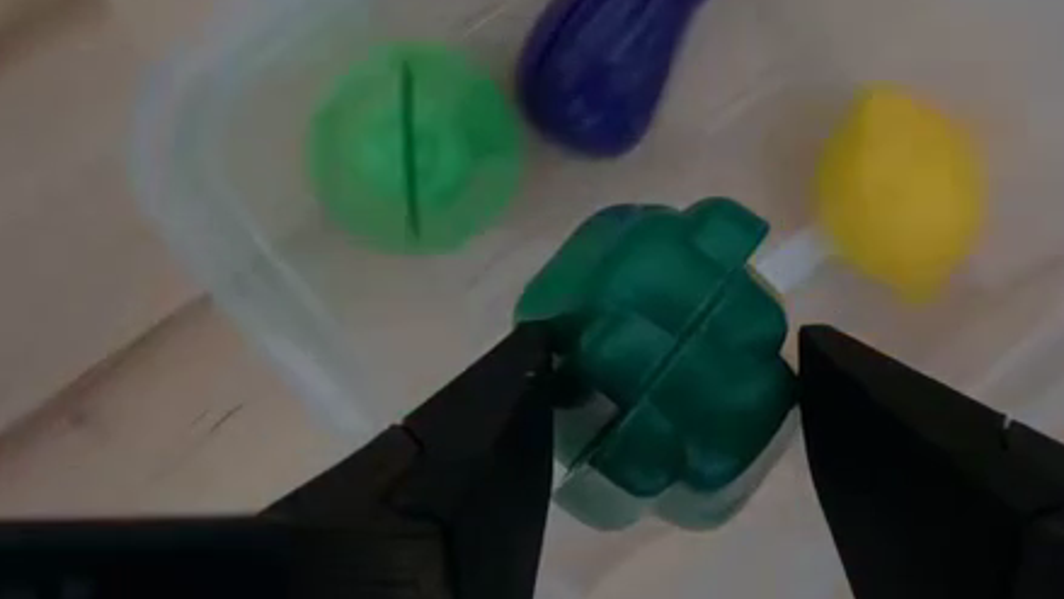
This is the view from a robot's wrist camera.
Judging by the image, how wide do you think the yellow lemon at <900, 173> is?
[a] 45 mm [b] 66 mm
[a]

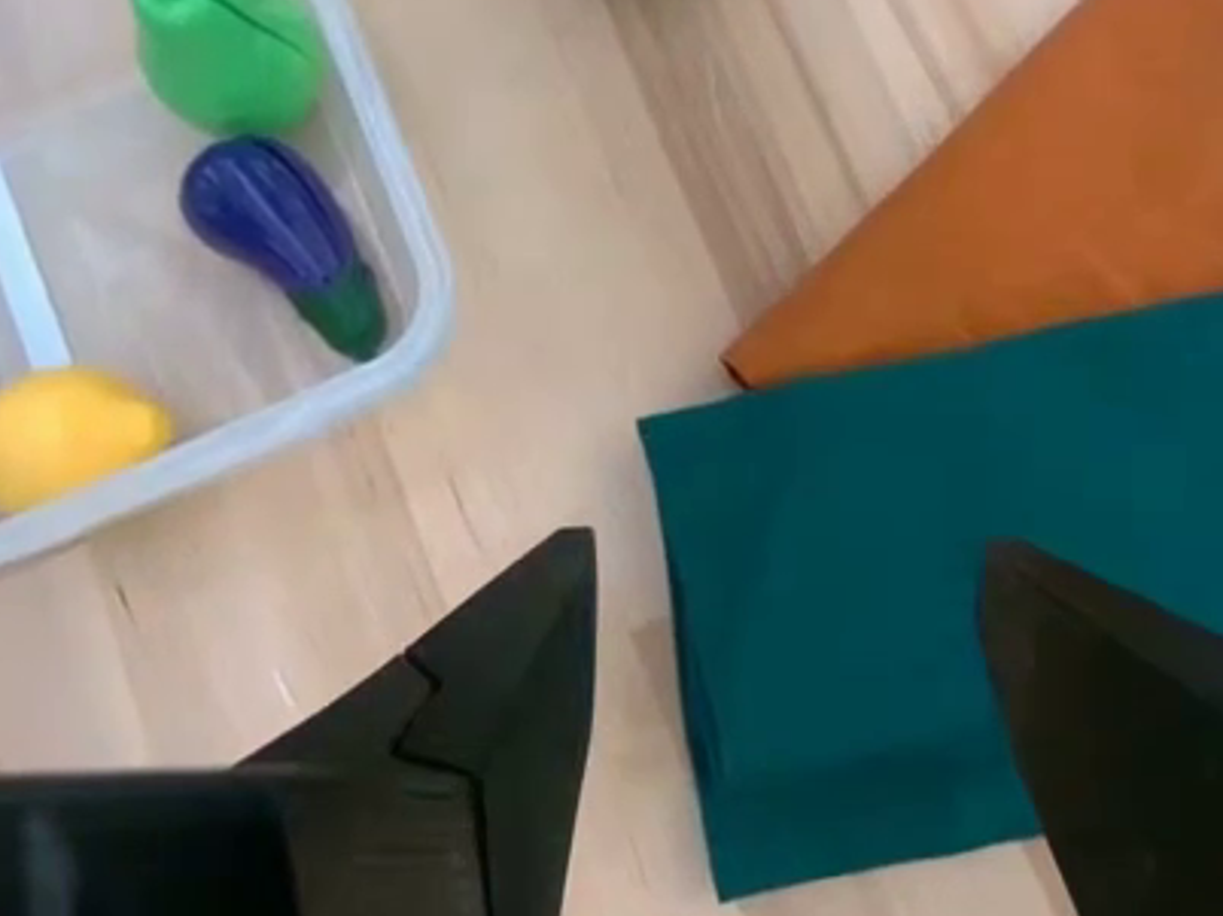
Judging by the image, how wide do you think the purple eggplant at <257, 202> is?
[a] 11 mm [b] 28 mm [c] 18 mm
[b]

